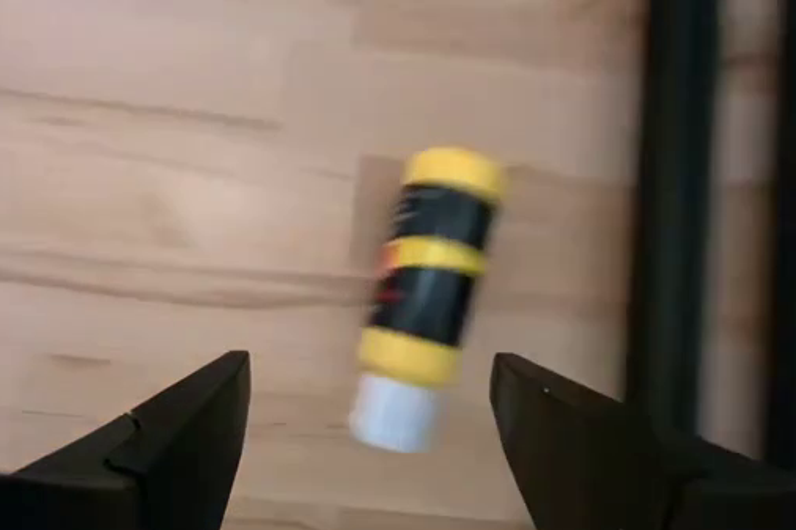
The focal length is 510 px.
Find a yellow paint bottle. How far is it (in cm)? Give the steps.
Pixel: (425, 291)
Edge pixels: (384, 448), (463, 148)
Size in pixels = sqrt((463 - 384)^2 + (448 - 148)^2) = 310 px
Real size ≈ 10.0 cm
Distance = focal length * real size / size in pixels = 510 * 10.0 / 310 = 16.5 cm
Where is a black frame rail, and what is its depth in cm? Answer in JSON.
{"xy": [669, 236], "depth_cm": 18.6}
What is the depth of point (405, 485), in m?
0.19
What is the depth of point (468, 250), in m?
0.16
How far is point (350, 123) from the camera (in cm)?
19.8
